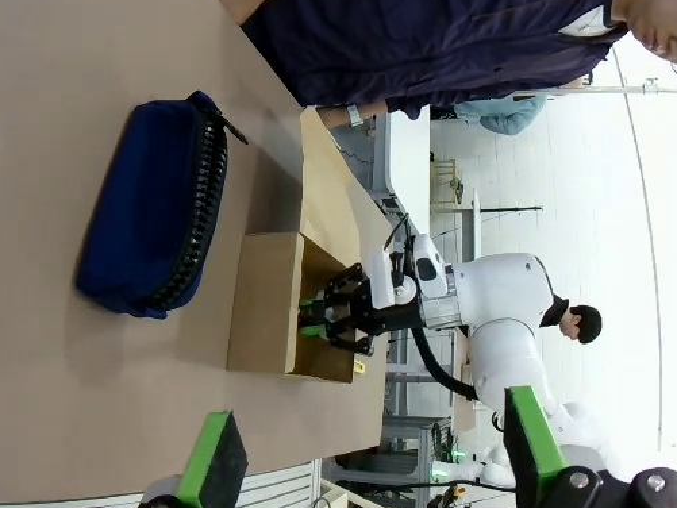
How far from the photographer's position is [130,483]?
420 millimetres

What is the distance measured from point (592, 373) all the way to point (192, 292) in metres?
4.134

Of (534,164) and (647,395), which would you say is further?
(534,164)

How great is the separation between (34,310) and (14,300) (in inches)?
0.88

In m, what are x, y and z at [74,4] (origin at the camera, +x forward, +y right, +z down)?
(0.367, -0.246, -0.231)

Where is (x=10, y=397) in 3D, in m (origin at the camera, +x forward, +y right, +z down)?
(0.310, -0.257, 0.108)

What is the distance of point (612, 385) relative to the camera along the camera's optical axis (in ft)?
11.810

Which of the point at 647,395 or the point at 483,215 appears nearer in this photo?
the point at 647,395

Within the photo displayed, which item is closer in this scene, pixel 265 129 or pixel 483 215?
pixel 265 129

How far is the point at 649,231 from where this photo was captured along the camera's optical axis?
3.768 meters

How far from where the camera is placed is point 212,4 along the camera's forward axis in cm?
57.7

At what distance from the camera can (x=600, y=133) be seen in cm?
420.0

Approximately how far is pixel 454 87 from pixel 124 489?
0.839 meters

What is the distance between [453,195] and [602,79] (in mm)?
1973

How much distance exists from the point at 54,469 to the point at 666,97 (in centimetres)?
531.4

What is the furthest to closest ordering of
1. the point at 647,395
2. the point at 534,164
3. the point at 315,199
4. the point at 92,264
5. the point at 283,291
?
the point at 534,164 > the point at 647,395 > the point at 315,199 > the point at 283,291 > the point at 92,264

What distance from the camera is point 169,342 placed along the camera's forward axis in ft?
1.653

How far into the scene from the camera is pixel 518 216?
14.483 ft

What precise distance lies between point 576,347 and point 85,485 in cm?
419.9

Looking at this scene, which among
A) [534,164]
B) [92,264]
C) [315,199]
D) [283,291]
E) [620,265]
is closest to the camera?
[92,264]

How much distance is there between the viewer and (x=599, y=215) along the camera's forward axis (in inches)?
158.80

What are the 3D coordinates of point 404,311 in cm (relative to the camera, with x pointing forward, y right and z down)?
(64.3, 8.8, 7.6)

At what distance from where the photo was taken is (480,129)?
486.3 cm
